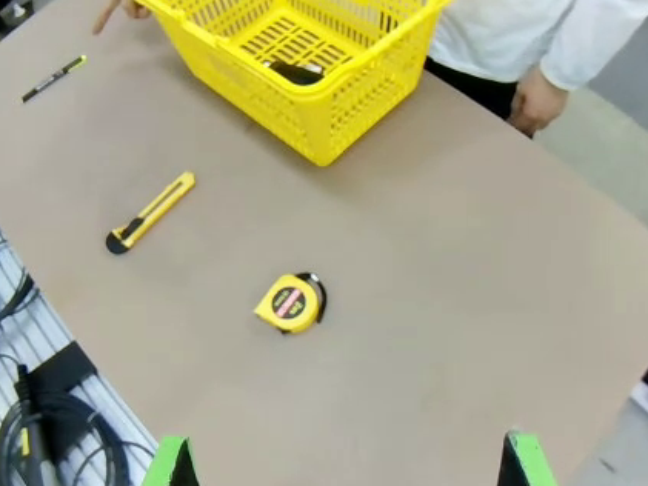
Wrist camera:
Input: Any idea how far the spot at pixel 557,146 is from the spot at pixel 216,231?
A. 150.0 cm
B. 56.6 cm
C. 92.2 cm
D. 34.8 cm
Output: A
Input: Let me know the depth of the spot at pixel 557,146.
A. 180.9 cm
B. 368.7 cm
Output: A
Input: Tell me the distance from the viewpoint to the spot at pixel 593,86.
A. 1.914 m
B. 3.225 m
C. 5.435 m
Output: A
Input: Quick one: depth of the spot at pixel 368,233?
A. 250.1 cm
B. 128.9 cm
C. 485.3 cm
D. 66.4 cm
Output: D
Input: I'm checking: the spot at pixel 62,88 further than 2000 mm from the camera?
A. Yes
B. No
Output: B
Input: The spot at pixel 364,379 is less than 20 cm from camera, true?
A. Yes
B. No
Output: B
